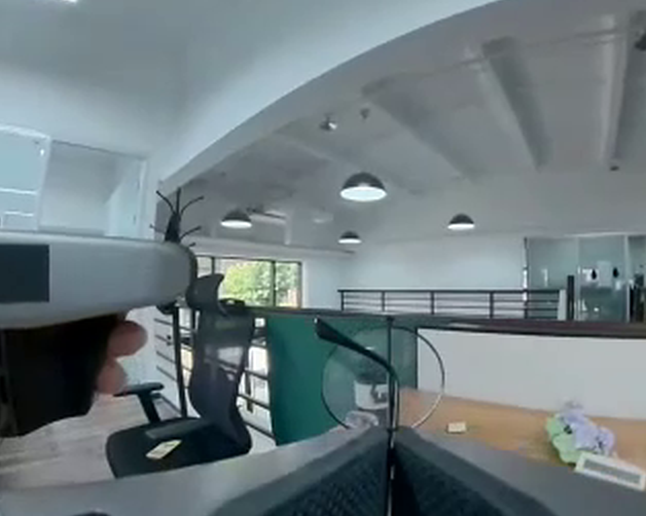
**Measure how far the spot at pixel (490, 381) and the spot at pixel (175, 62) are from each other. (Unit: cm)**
381.8 centimeters

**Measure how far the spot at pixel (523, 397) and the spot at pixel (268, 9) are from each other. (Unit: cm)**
263.6 centimeters

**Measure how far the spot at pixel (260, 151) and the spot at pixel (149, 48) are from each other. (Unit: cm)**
251.4 centimeters

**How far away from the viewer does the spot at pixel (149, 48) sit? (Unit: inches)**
106.7 inches

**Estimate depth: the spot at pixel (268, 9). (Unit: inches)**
75.3 inches

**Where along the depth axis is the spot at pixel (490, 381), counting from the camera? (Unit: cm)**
75.5 centimeters

